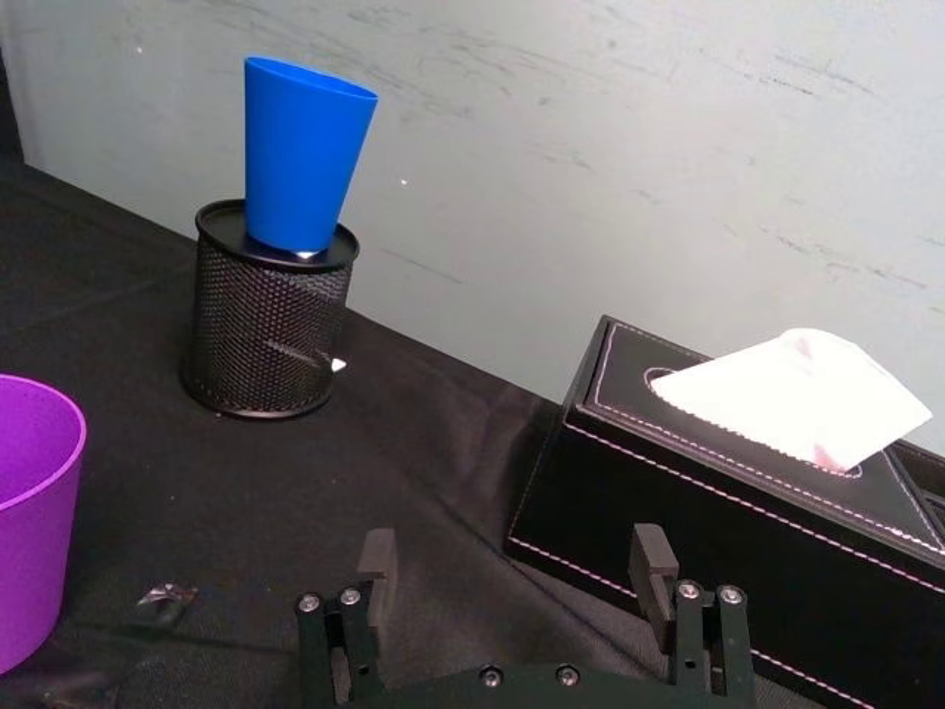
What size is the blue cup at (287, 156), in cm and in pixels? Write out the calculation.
True span ≈ 9.4 cm
Opposite edges: (261, 242), (314, 71)
Span in pixels = √((314 − 261)² + (242 − 71)²) = 179 px
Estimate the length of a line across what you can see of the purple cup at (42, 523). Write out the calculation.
True span ≈ 8.5 cm
Opposite edges: (42, 384), (42, 643)
Span in pixels = 643 − 384 = 259 px
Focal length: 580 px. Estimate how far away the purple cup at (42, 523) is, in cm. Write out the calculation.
Depth = focal length × true span / span in pixels = 580 × 8.5 / 259 = 19.0 cm
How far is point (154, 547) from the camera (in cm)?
23.7
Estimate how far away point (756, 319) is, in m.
0.619
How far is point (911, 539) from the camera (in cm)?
24.3
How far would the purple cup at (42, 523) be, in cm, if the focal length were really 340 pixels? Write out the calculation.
Depth = focal length × true span / span in pixels = 340 × 8.5 / 259 = 11.2 cm
